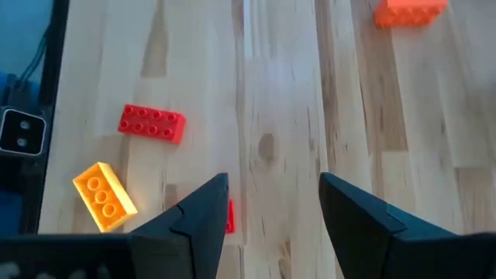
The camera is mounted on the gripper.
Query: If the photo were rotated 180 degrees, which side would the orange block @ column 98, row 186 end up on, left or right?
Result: Right.
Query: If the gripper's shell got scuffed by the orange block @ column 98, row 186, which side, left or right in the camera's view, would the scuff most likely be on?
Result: Left.
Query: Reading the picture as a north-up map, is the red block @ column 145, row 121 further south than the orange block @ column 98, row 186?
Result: No.
